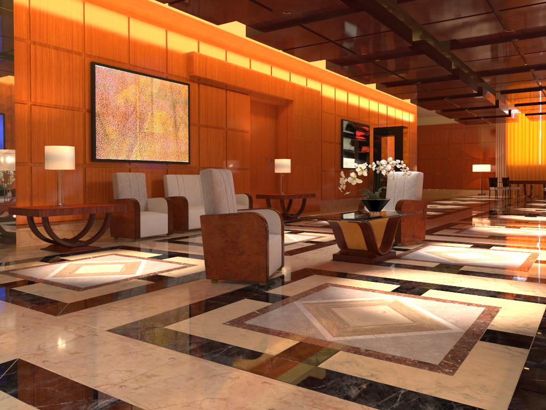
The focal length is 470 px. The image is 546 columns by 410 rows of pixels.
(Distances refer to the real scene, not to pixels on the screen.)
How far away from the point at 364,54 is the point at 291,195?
3.23m

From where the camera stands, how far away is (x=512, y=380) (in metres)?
2.05

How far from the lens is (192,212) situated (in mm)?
7612

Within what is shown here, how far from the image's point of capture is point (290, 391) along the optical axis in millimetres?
1955

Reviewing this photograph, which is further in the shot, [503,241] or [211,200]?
[503,241]

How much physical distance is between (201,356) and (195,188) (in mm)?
6080

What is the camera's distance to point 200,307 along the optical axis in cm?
322

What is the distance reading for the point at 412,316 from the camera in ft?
9.85

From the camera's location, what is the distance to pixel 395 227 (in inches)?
206

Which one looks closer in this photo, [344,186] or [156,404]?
[156,404]

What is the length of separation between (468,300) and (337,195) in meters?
10.3

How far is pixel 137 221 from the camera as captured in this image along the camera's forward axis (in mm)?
6526

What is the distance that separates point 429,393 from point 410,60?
8754mm

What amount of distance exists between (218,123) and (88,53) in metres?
2.98

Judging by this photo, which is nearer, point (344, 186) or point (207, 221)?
point (207, 221)

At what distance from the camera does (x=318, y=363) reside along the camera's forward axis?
2.25m

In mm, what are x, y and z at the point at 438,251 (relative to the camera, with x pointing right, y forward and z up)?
(1987, 5670, -780)

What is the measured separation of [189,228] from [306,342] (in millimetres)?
5260

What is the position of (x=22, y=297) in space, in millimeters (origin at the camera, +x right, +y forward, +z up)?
(-1855, 3501, -826)

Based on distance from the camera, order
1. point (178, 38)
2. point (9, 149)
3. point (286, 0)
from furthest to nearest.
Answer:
point (178, 38), point (286, 0), point (9, 149)

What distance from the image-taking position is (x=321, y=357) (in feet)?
7.63

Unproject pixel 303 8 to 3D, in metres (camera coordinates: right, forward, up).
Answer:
(0.45, 6.98, 2.62)

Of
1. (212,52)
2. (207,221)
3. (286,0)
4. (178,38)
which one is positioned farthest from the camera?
(212,52)
